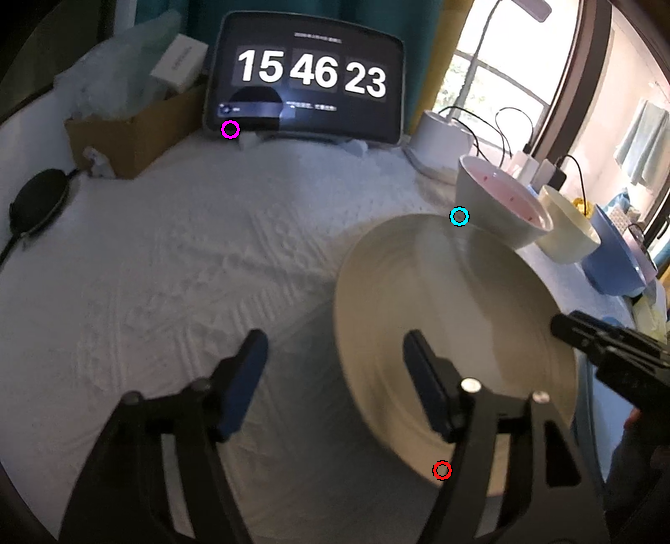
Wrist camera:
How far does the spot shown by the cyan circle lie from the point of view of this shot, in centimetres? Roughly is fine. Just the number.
23
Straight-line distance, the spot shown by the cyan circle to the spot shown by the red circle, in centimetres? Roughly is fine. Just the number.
22
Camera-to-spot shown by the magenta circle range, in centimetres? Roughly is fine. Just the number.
24
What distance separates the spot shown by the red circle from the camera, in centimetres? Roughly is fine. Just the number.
8
